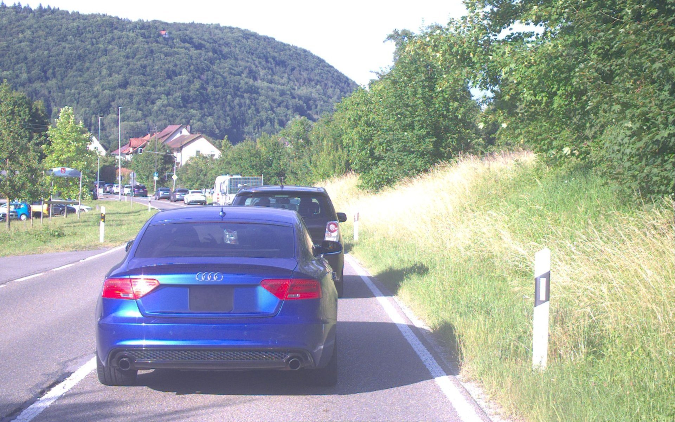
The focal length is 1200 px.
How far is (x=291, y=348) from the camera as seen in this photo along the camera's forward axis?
325 inches

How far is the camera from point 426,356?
1128cm

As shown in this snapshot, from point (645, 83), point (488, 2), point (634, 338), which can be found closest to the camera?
point (634, 338)

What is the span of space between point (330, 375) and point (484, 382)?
1.47 meters

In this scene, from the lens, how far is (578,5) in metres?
22.8

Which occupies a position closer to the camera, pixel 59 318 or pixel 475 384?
pixel 475 384

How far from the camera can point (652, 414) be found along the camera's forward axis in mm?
7382

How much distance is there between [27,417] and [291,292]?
6.47 feet

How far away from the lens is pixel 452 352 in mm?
11719

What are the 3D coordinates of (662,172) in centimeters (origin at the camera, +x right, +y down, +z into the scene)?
(477, -49, 1754)

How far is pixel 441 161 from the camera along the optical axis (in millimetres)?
57566

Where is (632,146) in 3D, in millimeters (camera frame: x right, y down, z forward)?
(4914, -993, 19930)

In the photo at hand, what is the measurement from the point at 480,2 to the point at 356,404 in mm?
18769

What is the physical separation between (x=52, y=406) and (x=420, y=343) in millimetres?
4761

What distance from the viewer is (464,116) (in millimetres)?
57865

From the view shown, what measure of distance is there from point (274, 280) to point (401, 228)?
80.9 feet

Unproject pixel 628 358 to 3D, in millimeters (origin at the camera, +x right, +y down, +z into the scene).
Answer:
(2277, 1170, 9357)

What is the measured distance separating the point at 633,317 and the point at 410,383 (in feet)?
6.39

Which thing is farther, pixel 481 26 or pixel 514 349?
pixel 481 26

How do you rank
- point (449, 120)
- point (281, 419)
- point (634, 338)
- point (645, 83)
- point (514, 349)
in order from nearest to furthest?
1. point (281, 419)
2. point (634, 338)
3. point (514, 349)
4. point (645, 83)
5. point (449, 120)

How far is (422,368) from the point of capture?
10.5 m

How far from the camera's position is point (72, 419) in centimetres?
811

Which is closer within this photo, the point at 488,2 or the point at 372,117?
the point at 488,2
